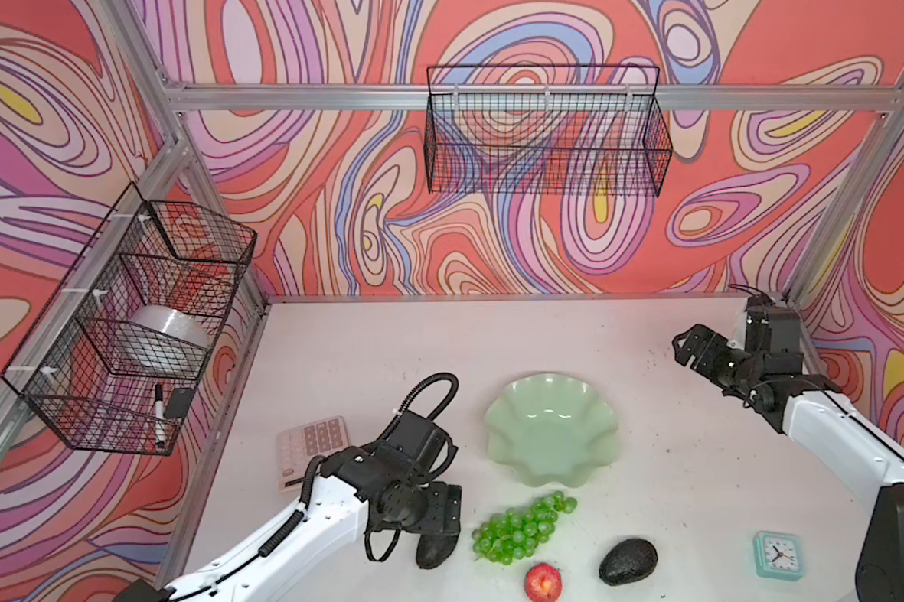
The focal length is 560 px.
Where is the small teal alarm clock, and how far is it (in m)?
(778, 554), 0.858 m
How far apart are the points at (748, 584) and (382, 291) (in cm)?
90.8
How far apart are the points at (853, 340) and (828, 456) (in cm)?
68.0
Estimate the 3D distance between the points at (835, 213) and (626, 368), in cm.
50.8
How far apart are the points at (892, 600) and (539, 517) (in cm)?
48.6
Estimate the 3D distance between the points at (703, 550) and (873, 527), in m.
0.43
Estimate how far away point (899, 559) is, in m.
0.46
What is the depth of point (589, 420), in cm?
100.5
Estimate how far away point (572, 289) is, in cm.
127.2
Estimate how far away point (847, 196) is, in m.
1.06
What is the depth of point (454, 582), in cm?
85.8
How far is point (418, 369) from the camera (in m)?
1.11
